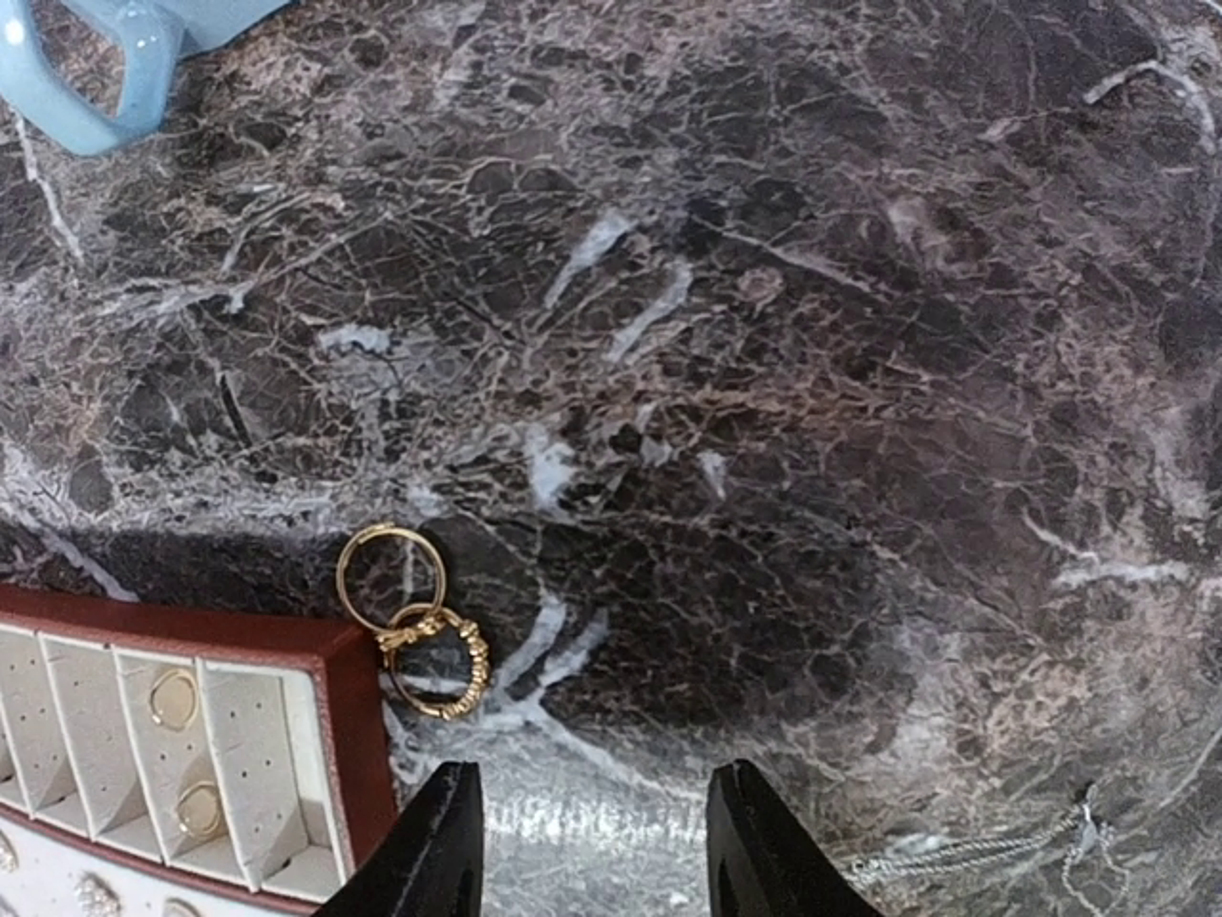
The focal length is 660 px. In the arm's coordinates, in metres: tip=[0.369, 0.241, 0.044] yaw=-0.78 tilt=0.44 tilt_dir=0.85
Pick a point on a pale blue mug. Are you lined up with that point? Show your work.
Pale blue mug: at (159, 33)
Going straight down, the gripper lands at: (600, 722)
Offset right in the image ~ -0.098 m
Offset up in the image ~ 0.149 m
Image right, in the arm's axes = (cos(yaw), sin(yaw)) = (cos(-0.78), sin(-0.78)) = (0.711, -0.703)
Image up, in the arm's axes = (-sin(yaw), cos(yaw)) = (0.703, 0.711)
Move = offset right * image right + offset up * image up = -0.098 * (0.711, -0.703) + 0.149 * (0.703, 0.711) = (0.035, 0.175) m
Target = tip + move = (0.369, 0.241) + (0.035, 0.175) = (0.404, 0.416) m
Length of the move = sqrt(0.035**2 + 0.175**2) = 0.178 m
Lined up (within 0.02 m)? 0.178 >= 0.02, so no
